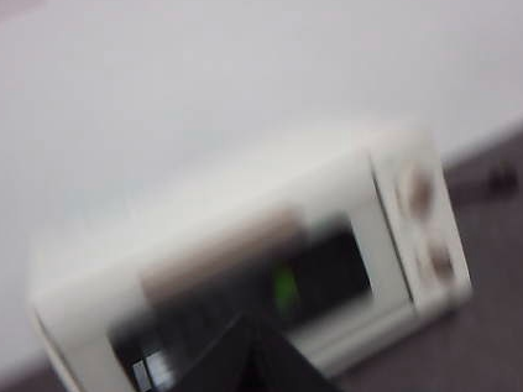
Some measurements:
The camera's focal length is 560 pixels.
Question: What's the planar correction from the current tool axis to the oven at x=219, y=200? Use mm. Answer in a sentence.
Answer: The alignment correction needed for the oven at x=219, y=200 in the end effector's frame is 29 mm to the left and 81 mm down.

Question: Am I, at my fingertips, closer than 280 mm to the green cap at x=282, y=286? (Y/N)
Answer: N

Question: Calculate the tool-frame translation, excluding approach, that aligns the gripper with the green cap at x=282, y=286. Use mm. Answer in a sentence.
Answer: It's 25 mm to the right and 150 mm down in the gripper's frame.

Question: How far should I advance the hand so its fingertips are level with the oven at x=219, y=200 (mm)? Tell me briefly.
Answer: 347 mm in the pointing direction.

